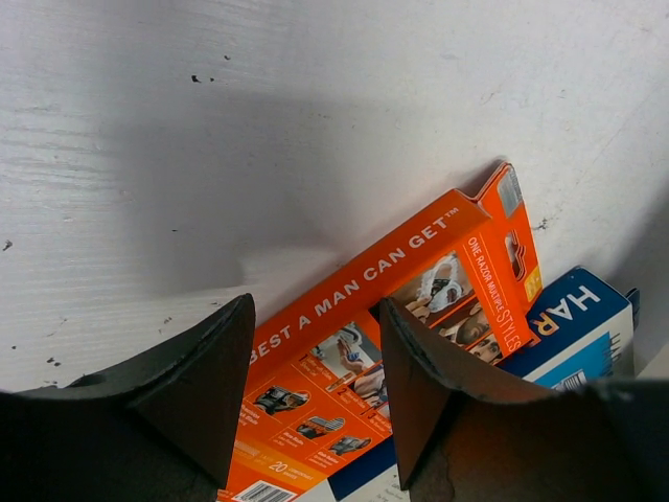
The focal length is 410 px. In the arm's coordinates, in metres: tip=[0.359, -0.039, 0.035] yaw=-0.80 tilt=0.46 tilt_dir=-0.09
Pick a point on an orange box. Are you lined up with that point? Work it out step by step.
Orange box: at (458, 264)
Where the gripper would land: (302, 269)
Offset right in the image ≈ 0.056 m
Offset up in the image ≈ 0.006 m
Image right, in the arm's axes = (cos(yaw), sin(yaw)) = (cos(-0.80), sin(-0.80)) = (0.697, -0.717)
Image up, in the arm's axes = (-sin(yaw), cos(yaw)) = (0.717, 0.697)
Move = offset right × image right + offset up × image up = 0.056 × (0.697, -0.717) + 0.006 × (0.717, 0.697) = (0.043, -0.036) m
Goal = tip + move = (0.359, -0.039) + (0.043, -0.036) = (0.402, -0.075) m
Distance to move = √(0.043² + (-0.036)²) = 0.056 m
Lined up (within 0.02 m)? 0.056 ≥ 0.02, so no
